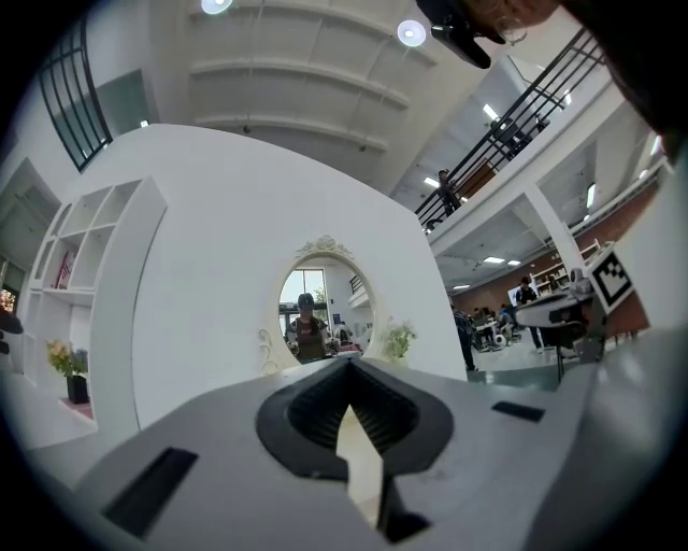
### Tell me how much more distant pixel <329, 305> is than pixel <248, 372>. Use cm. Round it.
25

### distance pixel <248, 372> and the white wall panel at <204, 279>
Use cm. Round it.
45

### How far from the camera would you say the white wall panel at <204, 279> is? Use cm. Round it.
59

